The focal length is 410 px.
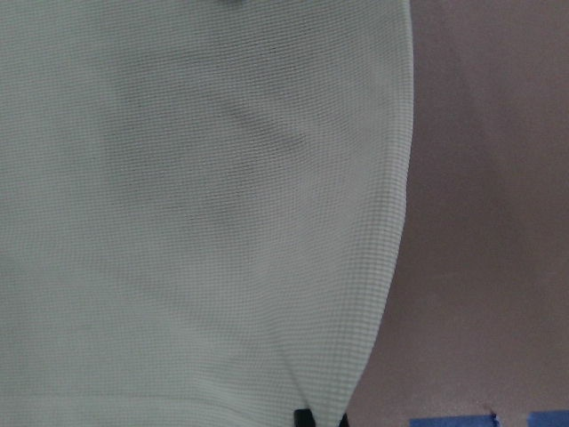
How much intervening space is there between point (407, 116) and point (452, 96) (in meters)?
0.037

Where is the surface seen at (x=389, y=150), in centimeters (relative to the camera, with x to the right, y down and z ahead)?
(4.9, -2.9, 19.5)

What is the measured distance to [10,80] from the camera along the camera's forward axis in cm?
24.6

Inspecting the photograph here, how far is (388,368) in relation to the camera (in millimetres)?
229

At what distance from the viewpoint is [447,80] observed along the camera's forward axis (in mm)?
220

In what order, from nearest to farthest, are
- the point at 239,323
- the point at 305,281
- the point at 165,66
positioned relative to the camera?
the point at 305,281 → the point at 239,323 → the point at 165,66

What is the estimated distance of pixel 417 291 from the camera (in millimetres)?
226

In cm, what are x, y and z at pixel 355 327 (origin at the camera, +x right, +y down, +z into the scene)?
(2.6, 4.4, 15.6)

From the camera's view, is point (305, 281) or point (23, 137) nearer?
point (305, 281)

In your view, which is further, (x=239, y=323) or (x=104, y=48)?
(x=104, y=48)

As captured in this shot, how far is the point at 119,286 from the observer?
231 mm

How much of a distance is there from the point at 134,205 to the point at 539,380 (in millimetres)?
242

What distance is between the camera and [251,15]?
0.734 feet

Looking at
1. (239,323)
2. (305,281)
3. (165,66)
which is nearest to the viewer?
(305,281)

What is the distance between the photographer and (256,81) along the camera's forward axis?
22.5cm

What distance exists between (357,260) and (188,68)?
0.472ft

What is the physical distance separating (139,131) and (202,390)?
0.477 ft

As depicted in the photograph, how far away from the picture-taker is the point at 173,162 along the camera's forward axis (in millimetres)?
232

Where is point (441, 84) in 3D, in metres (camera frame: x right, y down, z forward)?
(0.084, -0.069, 0.221)

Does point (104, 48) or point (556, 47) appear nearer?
point (556, 47)

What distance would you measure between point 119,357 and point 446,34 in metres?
0.249

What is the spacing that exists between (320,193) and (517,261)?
112 mm

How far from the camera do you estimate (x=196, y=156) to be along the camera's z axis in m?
0.230
